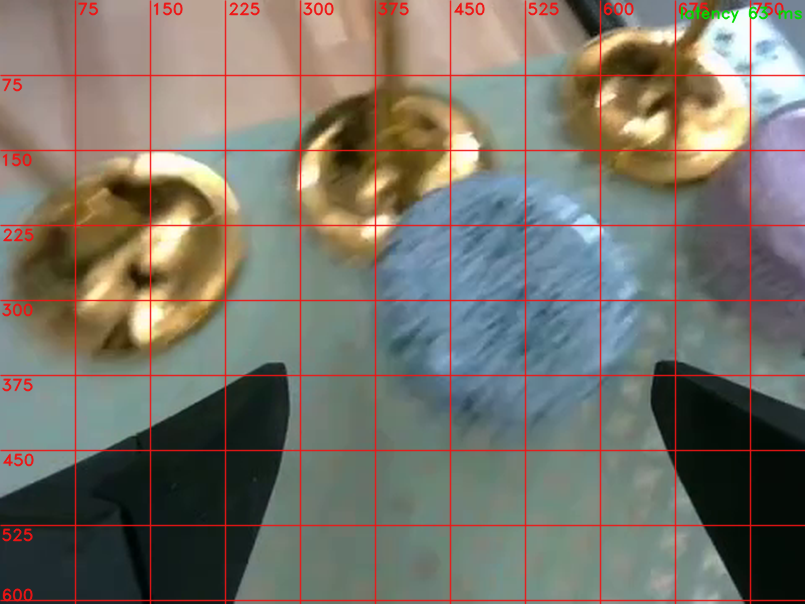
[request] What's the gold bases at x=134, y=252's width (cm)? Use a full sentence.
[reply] The physical width of the gold bases at x=134, y=252 comes out to 6.8 cm.
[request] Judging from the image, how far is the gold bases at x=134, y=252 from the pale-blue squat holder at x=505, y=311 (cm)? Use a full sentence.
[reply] The distance separating the gold bases at x=134, y=252 and the pale-blue squat holder at x=505, y=311 is roughly 11.0 cm.
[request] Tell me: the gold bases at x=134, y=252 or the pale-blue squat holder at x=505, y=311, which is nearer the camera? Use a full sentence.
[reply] When the gold bases at x=134, y=252 and the pale-blue squat holder at x=505, y=311 are compared by distance to the camera, the closer is the pale-blue squat holder.
